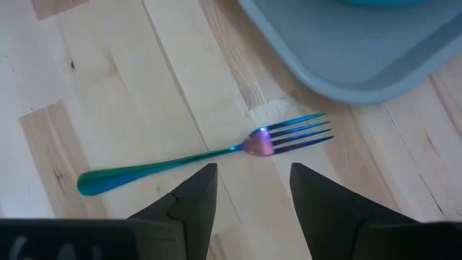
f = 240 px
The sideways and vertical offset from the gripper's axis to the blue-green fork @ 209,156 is 1.1 in left and 1.2 in down.
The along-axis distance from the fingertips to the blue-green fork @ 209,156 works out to 3.0 in.
